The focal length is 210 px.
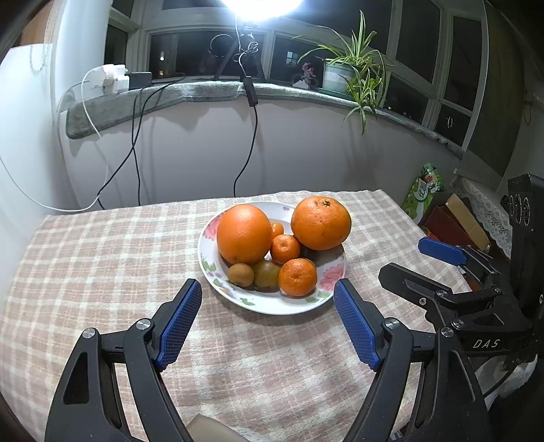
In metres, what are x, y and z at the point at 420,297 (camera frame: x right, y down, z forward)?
(0.091, 0.042, 0.095)

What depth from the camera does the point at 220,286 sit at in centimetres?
19.8

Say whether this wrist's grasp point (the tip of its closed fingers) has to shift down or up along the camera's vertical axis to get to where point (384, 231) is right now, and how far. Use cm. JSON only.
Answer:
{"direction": "up", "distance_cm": 2.5}

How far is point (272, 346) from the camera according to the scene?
0.181m

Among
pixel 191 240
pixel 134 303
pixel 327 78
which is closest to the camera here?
pixel 134 303

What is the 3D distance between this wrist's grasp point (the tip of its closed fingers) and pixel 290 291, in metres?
0.080

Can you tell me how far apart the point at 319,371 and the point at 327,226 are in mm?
151

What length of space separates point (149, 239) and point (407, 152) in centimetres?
80.9

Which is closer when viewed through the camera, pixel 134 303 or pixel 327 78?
pixel 134 303

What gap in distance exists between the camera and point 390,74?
1.008m

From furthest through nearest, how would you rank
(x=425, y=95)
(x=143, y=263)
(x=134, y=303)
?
(x=425, y=95), (x=143, y=263), (x=134, y=303)

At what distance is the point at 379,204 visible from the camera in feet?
1.405

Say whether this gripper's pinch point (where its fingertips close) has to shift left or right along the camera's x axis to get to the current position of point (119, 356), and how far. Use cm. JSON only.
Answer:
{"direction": "left", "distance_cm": 6.0}

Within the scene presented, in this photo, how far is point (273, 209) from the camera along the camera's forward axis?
1.023ft

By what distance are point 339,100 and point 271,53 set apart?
0.772 meters

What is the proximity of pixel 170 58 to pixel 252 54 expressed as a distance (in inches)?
32.42

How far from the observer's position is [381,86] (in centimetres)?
39.6

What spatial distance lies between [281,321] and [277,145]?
0.416 m

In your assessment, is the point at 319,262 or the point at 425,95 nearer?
the point at 319,262

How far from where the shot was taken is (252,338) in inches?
7.34

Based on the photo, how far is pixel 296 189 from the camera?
596 mm

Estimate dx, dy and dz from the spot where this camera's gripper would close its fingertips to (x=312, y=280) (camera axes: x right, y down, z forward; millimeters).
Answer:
(45, 19, 70)

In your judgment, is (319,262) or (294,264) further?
(319,262)

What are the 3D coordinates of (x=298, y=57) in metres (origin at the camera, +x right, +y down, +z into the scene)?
(0.173, -0.955, 0.888)

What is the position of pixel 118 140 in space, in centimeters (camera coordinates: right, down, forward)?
(-34.2, -19.6, 35.9)

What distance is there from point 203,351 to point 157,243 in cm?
16.6

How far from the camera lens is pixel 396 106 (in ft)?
4.019
